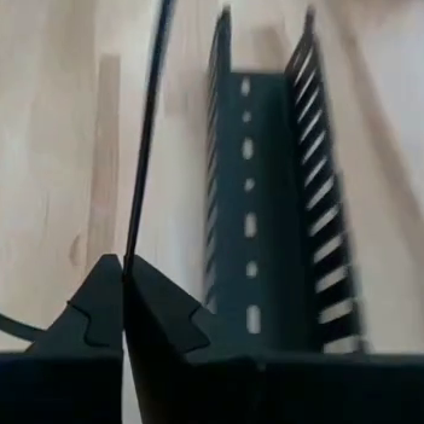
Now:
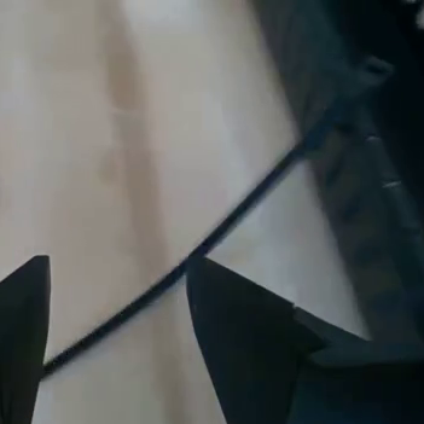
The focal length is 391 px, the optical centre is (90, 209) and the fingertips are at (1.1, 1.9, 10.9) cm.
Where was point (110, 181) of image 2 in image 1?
[73, 261]
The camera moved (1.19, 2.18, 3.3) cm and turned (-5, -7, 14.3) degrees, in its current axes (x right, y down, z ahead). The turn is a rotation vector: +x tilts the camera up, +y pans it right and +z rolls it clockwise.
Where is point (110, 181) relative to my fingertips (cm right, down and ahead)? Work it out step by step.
In image 1: (73, 261)
Lens distortion: small
Without the rotation = (73, 261) rotated by (5, 7, -14.3) degrees = (129, 224)
Parallax in y = 224 - 181 = 43 px
Pixels from centre = 224 - 209 = 15 px
Depth = (focal length · move down - pixels from centre · move ahead) / parallax = (391 · 2.18 - 15 · 3.3) / 43 = (852.38 - 49.5) / 43 = 802.88 / 43 = 18.7 cm
Right of the camera = (x - centre x) · depth / focal length = (110 - 90) · 18.7 / 391 = 1.0 cm
Down from the camera = (y - centre y) · depth / focal length = (181 - 209) · 18.7 / 391 = -1.3 cm
Offset = (right, down, depth) - fingertips = (1.0, -1.3, 18.7) - (1.1, 1.9, 10.9) = (-0.1, -3.2, 7.8) cm
Between the fingers? no
